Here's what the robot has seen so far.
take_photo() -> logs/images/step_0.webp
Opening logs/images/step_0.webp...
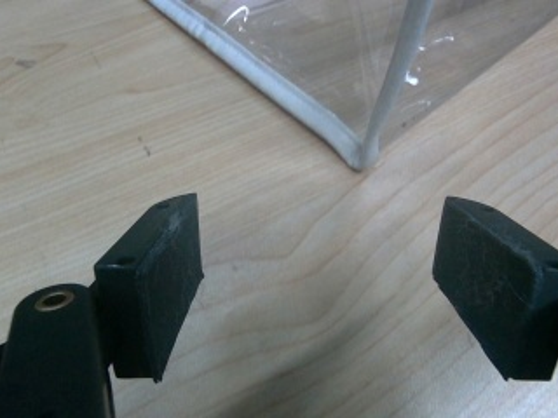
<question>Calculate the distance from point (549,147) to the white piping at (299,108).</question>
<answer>Roughly 11.1 cm.</answer>
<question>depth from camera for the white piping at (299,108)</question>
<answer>Its depth is about 16.5 cm.</answer>
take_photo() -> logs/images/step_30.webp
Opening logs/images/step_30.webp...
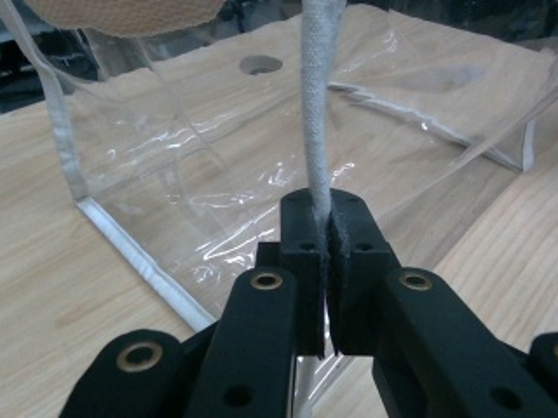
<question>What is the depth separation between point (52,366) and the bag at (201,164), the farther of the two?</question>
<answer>The gap is 11.0 cm.</answer>
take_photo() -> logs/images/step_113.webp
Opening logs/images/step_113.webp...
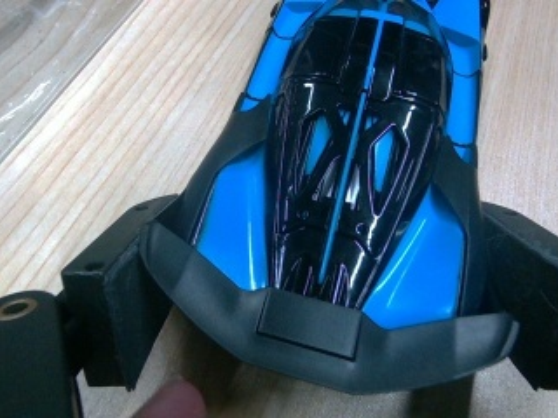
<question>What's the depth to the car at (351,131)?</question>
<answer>I'd say 7.4 cm.</answer>
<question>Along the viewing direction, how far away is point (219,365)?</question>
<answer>Roughly 9.3 cm from the viewpoint.</answer>
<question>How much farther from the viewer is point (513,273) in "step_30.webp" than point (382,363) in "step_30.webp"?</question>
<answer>Estimated 13.6 cm.</answer>
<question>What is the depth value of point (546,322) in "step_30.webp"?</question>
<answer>I'd say 19.1 cm.</answer>
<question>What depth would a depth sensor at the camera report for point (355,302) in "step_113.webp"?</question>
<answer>Maybe 6.4 cm.</answer>
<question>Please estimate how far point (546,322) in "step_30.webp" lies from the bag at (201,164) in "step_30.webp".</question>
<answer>Somewhere around 24.0 cm.</answer>
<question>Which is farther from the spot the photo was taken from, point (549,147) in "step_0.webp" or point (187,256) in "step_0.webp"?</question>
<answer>That's point (549,147) in "step_0.webp".</answer>
